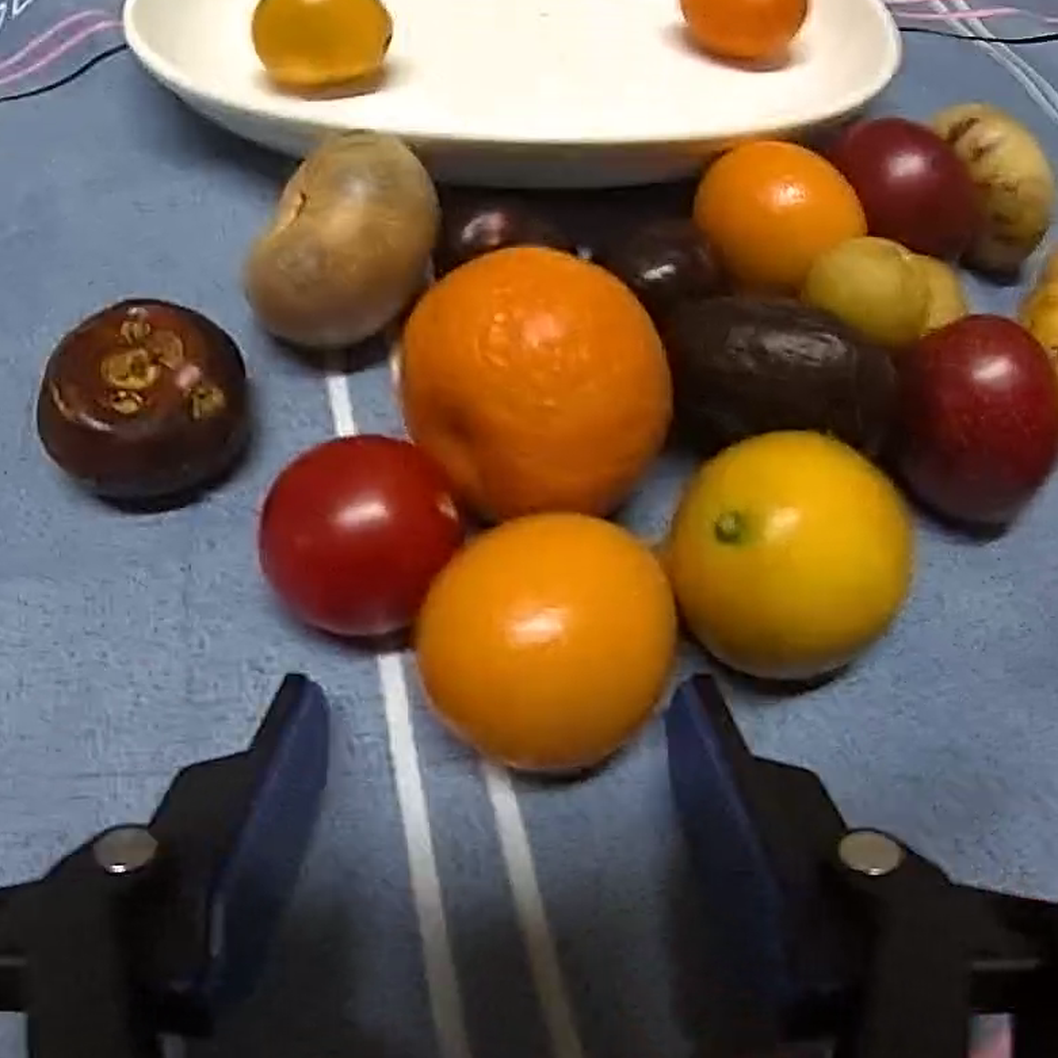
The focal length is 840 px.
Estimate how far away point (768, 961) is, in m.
0.069
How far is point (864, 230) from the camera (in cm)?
16.6
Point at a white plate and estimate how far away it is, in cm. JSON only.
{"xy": [543, 62], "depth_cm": 24.4}
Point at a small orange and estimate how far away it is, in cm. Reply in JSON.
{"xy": [768, 203], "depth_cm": 16.1}
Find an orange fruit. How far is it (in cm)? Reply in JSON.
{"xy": [535, 386], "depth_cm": 12.1}
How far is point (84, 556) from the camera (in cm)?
13.9
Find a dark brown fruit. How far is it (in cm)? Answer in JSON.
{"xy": [144, 411], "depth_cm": 13.8}
